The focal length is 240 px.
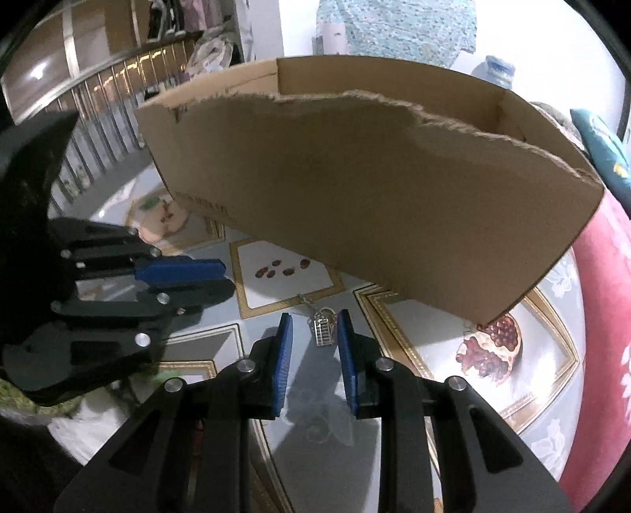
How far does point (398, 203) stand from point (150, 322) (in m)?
0.126

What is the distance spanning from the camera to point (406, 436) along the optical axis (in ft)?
0.154

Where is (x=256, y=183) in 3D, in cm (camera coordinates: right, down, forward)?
(-3.3, -4.5, 13.3)

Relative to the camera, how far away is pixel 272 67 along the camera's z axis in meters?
0.252

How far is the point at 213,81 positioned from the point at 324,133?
0.206 meters

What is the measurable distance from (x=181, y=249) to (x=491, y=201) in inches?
8.36

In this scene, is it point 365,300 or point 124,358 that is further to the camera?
point 365,300

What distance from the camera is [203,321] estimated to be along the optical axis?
0.143 metres

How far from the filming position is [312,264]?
16.5 cm

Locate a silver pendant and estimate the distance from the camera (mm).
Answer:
(323, 332), 134 mm

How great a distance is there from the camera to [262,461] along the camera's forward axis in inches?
3.54

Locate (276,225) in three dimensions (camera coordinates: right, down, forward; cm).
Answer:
(-2.4, -2.3, 15.7)

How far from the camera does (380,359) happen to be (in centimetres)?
8.1

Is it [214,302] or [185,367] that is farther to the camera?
[214,302]

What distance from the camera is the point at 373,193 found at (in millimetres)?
99

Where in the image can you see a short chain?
(305, 302)

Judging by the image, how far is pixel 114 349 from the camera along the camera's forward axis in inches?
2.85

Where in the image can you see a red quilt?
(607, 316)

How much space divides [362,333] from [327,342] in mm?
21

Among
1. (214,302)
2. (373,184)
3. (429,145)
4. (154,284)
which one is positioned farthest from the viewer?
(214,302)

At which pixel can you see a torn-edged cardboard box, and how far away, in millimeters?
[394,197], 95 millimeters
